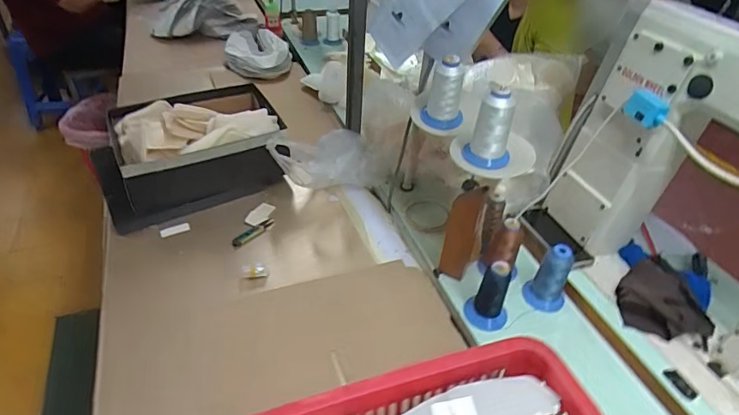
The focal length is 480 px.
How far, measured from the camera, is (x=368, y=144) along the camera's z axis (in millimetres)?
1070

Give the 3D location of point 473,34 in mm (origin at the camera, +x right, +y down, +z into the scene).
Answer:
(177, -293, 816)

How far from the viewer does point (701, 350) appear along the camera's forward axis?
729mm

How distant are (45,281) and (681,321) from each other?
2.101 metres

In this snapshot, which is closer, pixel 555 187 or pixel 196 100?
pixel 555 187

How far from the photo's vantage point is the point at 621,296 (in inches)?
30.84

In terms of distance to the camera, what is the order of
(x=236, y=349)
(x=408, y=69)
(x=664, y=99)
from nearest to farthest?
(x=664, y=99) → (x=236, y=349) → (x=408, y=69)

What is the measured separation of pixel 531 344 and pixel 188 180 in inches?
27.35

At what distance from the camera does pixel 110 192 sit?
0.924 metres

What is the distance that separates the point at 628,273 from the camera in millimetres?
828

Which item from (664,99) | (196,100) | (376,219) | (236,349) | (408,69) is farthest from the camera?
(408,69)

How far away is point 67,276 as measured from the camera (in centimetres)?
186.6

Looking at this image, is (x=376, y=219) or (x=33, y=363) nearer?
(x=376, y=219)

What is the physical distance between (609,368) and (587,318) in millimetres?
83

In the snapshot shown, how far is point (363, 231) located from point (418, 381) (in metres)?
0.458

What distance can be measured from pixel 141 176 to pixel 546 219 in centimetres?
78.8

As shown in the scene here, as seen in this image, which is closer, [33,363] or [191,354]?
[191,354]

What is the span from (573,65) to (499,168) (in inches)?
16.17

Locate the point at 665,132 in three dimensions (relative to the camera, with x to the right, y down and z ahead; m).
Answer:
(0.454, -0.115, 0.736)

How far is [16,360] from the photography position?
1656 millimetres

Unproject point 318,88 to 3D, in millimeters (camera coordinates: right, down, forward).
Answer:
(-141, -327, 1323)

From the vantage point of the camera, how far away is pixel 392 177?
101.7cm

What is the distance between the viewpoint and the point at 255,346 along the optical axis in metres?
0.872
